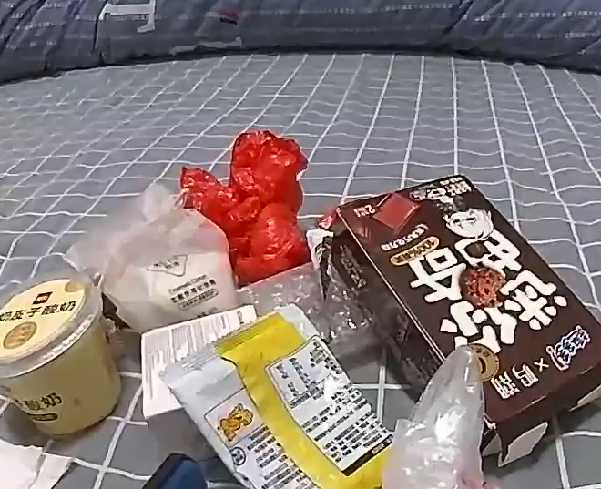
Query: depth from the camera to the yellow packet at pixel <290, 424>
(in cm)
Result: 25.5 cm
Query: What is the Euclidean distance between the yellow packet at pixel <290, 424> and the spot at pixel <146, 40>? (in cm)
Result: 91.6 cm
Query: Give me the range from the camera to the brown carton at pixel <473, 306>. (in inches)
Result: 10.7 in
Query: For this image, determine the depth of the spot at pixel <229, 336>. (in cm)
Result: 26.6 cm
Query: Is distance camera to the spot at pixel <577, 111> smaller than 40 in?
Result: Yes
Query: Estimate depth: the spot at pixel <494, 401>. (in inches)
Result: 9.3 in
